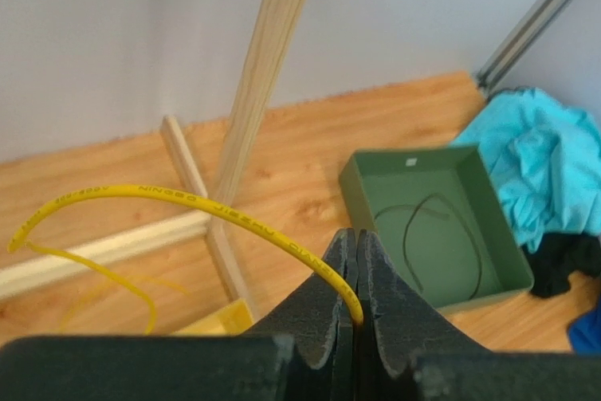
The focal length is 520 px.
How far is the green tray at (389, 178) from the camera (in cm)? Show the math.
Actual size ≈ 20.9 cm
Edges: (398, 150), (467, 306)
Size in the image = sqrt((467 - 398)^2 + (306 - 150)^2) = 171 px
Distance = focal length * actual size / size in the image = 520 * 20.9 / 171 = 63.6 cm
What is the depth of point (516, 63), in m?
0.836
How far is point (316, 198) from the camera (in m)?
0.626
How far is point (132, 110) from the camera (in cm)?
54.1
